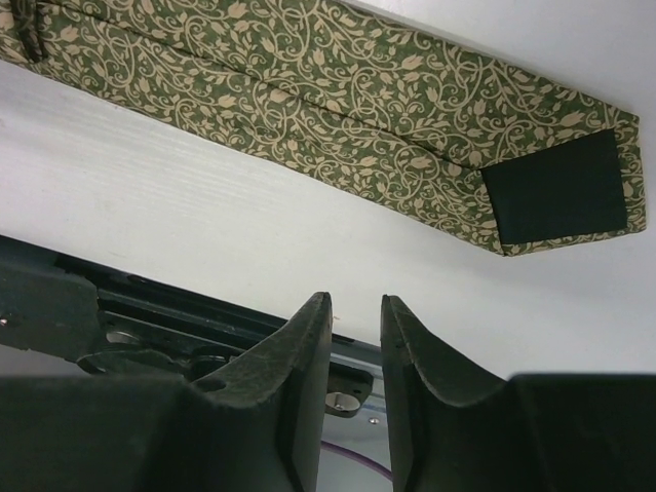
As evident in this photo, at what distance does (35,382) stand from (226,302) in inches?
10.28

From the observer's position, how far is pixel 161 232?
0.248 m

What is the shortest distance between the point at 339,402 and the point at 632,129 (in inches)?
11.11

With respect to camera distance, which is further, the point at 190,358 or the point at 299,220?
the point at 190,358

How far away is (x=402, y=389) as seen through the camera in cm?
8.1

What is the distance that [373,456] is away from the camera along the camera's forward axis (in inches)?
16.68

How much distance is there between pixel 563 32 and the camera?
0.132m

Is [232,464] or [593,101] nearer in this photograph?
[232,464]

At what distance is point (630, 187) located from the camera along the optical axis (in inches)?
6.42

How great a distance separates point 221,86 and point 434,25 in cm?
8.1

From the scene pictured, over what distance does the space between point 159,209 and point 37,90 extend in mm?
71

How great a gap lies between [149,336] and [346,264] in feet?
0.612

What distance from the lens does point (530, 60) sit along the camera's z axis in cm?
14.1

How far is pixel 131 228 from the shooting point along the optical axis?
0.251m

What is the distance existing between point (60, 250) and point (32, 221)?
0.078 ft

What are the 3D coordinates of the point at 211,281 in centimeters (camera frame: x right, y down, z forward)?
(-6.9, 2.1, 27.3)

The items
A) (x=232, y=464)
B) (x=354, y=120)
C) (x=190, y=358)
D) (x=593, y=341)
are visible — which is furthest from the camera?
(x=190, y=358)

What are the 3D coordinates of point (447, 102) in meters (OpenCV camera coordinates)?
(0.043, -0.051, 0.155)

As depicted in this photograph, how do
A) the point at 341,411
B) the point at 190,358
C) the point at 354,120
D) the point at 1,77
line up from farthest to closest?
1. the point at 341,411
2. the point at 190,358
3. the point at 1,77
4. the point at 354,120

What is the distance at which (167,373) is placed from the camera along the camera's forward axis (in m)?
0.368

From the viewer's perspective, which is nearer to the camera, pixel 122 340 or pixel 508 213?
pixel 508 213

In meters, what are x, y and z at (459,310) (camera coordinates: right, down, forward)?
(0.073, 0.036, 0.243)

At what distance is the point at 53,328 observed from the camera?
35.9 cm
